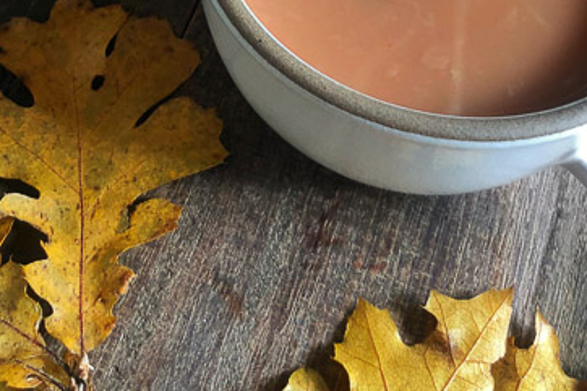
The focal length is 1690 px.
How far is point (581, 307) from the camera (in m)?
0.420
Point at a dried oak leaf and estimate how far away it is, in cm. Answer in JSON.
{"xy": [85, 150], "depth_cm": 43.0}
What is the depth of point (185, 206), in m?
0.430
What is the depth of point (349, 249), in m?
0.426
